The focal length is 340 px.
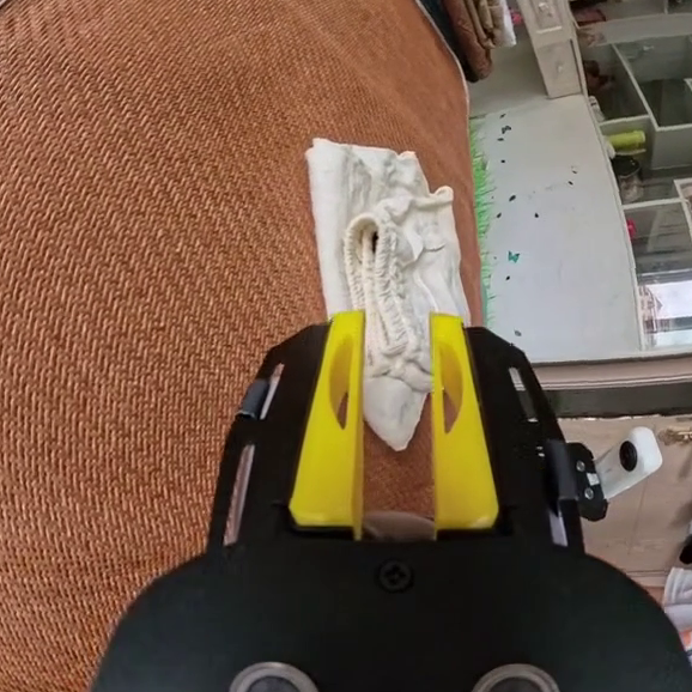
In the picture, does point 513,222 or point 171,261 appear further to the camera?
point 513,222

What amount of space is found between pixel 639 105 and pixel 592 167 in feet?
3.508

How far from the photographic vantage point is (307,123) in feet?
1.433

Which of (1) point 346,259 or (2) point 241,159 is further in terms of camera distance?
(1) point 346,259

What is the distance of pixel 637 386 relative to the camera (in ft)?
6.410

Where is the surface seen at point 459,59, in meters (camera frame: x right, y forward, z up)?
(0.441, 1.049, 1.224)

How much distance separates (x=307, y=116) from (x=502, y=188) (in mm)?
2818

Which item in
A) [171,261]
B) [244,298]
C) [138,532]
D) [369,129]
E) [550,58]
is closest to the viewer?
[138,532]

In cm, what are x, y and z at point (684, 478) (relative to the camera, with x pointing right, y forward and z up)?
(208.2, 133.4, -92.4)

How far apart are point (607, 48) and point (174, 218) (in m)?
4.399

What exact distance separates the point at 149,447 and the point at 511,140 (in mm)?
3509

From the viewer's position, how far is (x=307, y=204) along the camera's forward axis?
17.25 inches

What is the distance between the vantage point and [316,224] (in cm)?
44.2

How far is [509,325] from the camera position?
2.457 metres

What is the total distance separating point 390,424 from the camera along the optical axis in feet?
1.555

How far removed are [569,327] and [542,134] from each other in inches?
72.54

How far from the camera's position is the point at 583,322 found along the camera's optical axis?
2071mm

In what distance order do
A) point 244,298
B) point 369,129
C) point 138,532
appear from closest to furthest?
point 138,532 < point 244,298 < point 369,129

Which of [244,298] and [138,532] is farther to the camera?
[244,298]

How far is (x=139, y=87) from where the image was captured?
24.1 cm

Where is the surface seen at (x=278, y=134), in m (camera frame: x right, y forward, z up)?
(-0.101, 0.397, 0.281)

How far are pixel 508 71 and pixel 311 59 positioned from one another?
11.898 feet

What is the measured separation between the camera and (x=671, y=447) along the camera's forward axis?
136.7 centimetres
